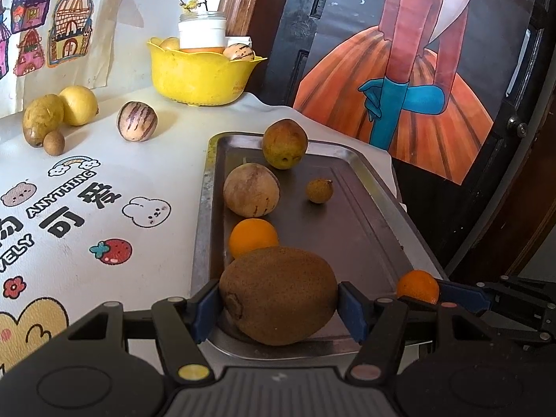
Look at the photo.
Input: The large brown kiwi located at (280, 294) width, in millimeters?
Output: 52 mm
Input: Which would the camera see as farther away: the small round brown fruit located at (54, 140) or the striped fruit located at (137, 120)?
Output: the striped fruit
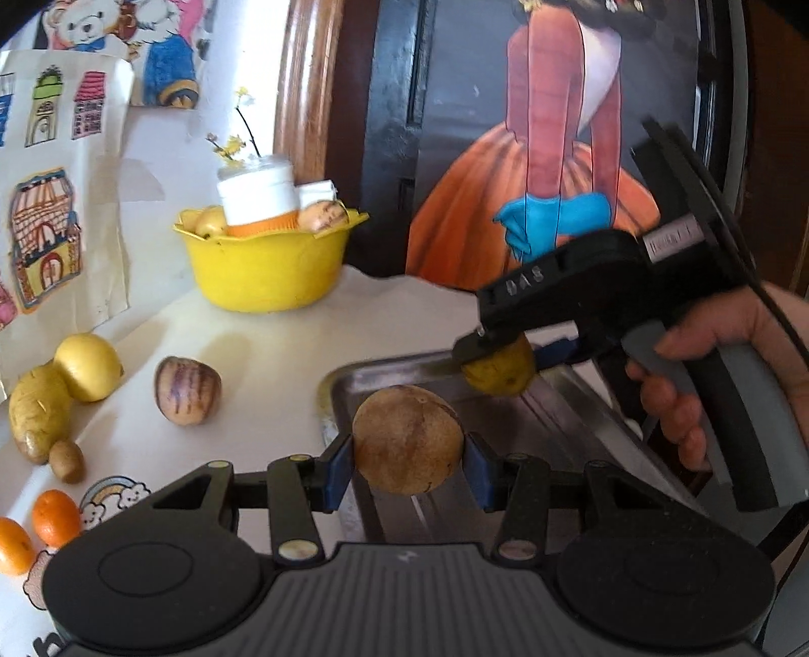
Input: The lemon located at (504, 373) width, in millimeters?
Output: 44 mm
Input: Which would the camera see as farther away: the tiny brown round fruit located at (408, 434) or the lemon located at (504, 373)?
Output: the lemon
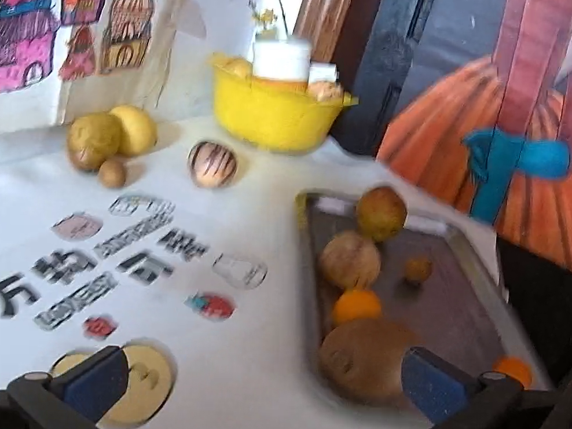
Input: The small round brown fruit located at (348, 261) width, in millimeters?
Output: 48 mm
